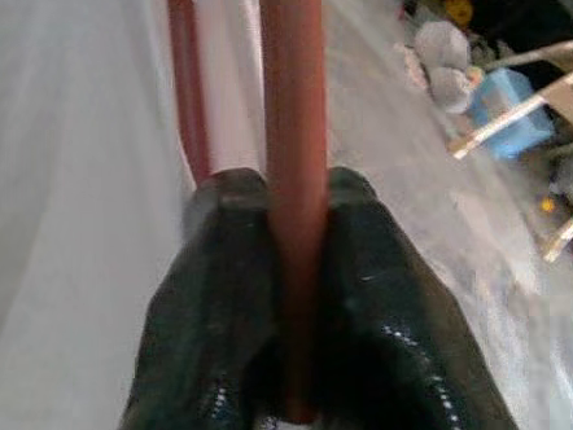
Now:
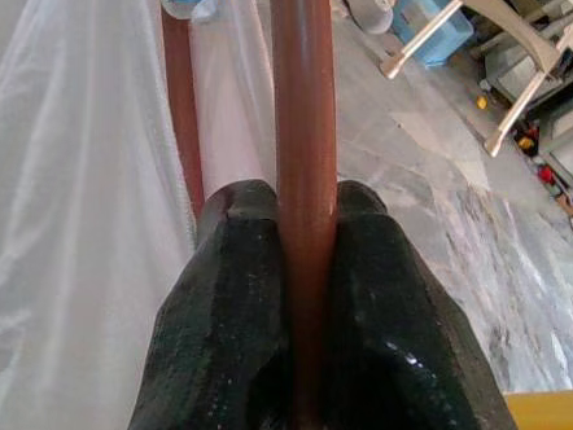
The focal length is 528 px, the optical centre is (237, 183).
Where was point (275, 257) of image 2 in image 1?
on the gripper
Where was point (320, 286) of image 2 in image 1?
on the gripper
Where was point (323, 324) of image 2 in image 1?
on the gripper
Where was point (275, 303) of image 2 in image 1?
on the gripper
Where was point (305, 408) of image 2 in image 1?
on the gripper
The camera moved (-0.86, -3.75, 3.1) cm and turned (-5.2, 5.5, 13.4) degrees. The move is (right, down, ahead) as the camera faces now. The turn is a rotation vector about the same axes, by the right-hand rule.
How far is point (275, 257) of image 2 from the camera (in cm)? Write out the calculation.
Match in image 1: it moves with the camera, so can't triangulate
Depth by eye ≈ 6.7 cm
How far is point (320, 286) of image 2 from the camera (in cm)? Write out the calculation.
Match in image 1: it moves with the camera, so can't triangulate
Depth by eye ≈ 6.8 cm
